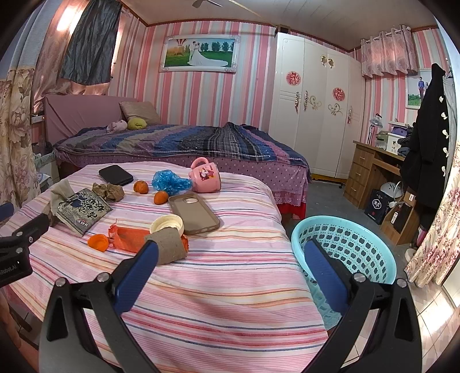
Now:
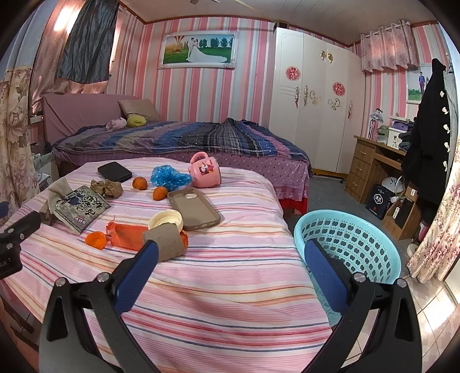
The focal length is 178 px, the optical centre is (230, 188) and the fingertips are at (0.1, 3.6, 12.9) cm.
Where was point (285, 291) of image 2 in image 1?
[281, 294]
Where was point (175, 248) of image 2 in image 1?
[177, 251]
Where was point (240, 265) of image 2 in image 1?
[239, 269]
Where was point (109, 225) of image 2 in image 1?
[111, 228]
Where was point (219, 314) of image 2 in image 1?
[218, 315]
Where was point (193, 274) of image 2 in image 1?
[194, 276]
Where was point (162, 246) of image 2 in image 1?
[163, 249]
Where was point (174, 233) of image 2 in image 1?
[175, 237]
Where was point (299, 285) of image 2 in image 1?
[295, 288]
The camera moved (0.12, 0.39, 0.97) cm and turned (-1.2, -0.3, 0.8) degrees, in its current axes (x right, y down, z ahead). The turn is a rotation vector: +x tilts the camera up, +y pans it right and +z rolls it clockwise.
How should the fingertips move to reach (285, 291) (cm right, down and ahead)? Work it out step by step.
Same point in image 1: (281, 294)
Lens distortion: too large to triangulate
Estimated depth ≈ 19.0 cm
Right of the camera ≈ 6.9 cm
Down from the camera ≈ 13.2 cm
From the fingertips = (right, down, depth) - fingertips = (6.9, 13.2, 19.0) - (0.1, 3.6, 12.9) = (6.8, 9.6, 6.1) cm
Would closing now pinch that exact spot? no
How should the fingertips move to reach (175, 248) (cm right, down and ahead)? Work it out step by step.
Same point in image 1: (177, 251)
Lens distortion: small
With the camera's turn undone = (177, 251) rotated by (1.2, 0.3, -0.8) degrees = (179, 247)
Parallax in x = 179 - 175 = 4 px, too small to triangulate
Estimated depth ≈ 22.9 cm
Right of the camera ≈ -7.6 cm
Down from the camera ≈ 8.3 cm
From the fingertips = (right, down, depth) - fingertips = (-7.6, 8.3, 22.9) - (0.1, 3.6, 12.9) = (-7.7, 4.7, 10.0) cm
Would closing now pinch that exact spot? no
